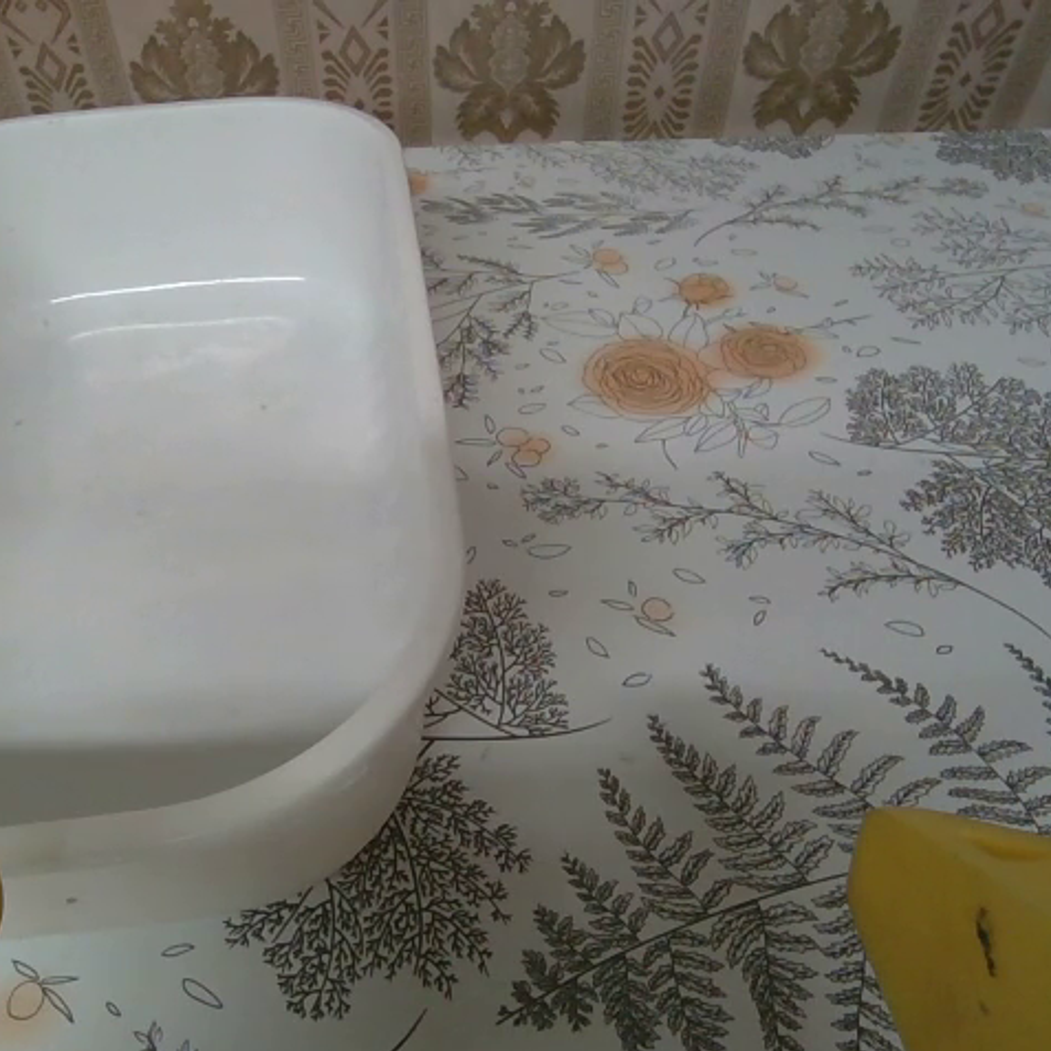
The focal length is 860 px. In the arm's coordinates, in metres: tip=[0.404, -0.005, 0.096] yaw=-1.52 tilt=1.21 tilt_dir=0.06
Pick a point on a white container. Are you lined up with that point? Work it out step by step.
White container: at (82, 529)
Going straight down, the gripper lands at: (444, 1047)
Gap right in the image ≈ -0.095 m
Gap up in the image ≈ 0.126 m
Image right, in the arm's axes = (cos(yaw), sin(yaw)) = (cos(-1.52), sin(-1.52)) = (0.051, -0.999)
Image up, in the arm's axes = (-sin(yaw), cos(yaw)) = (0.999, 0.051)
Move = gap right × image right + gap up × image up = -0.095 × (0.051, -0.999) + 0.126 × (0.999, 0.051) = (0.121, 0.101) m
New position = tip + move = (0.404, -0.005) + (0.121, 0.101) = (0.525, 0.096) m
Distance to move = √(0.121² + 0.101²) = 0.158 m
Lined up (within 0.02 m)? 0.158 ≥ 0.02, so no
